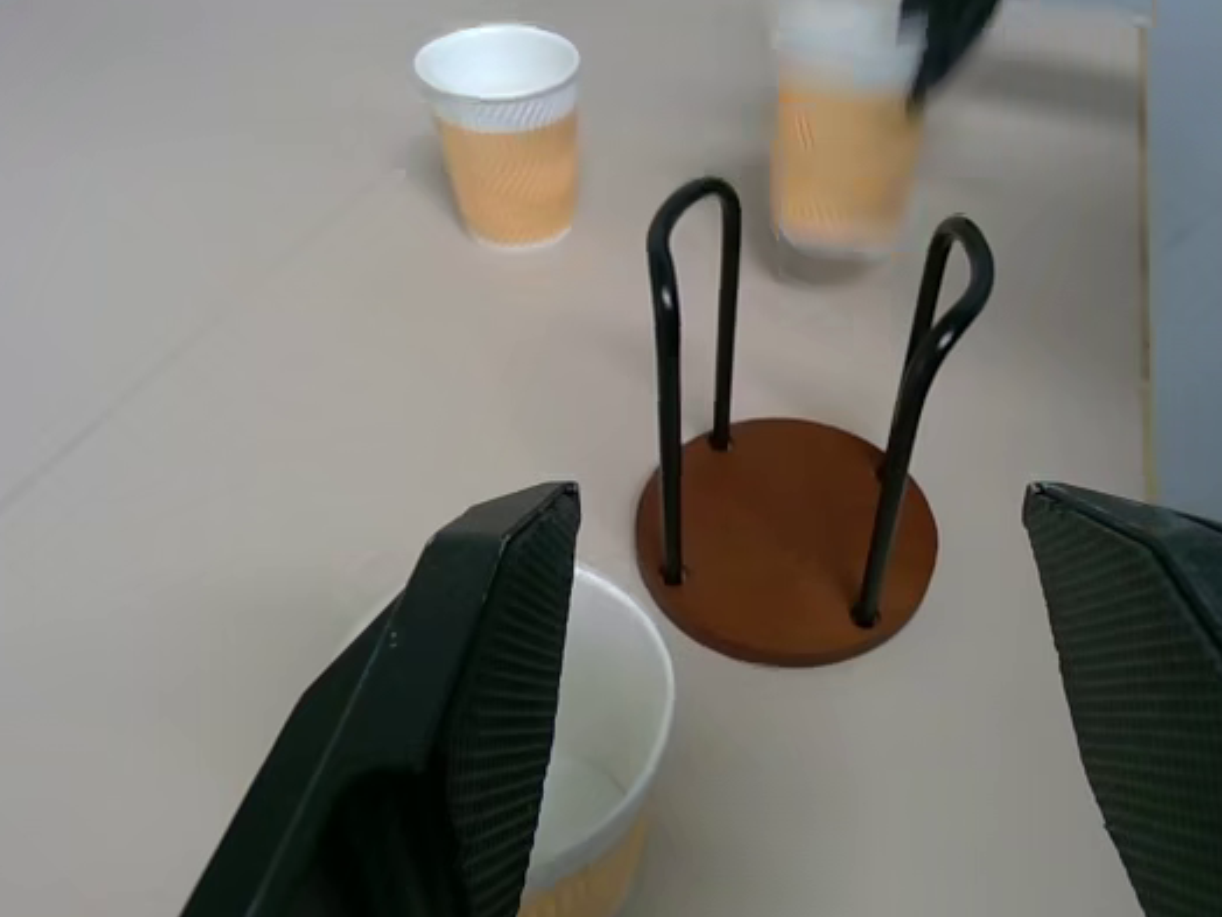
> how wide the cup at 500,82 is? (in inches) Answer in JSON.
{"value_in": 2.5}
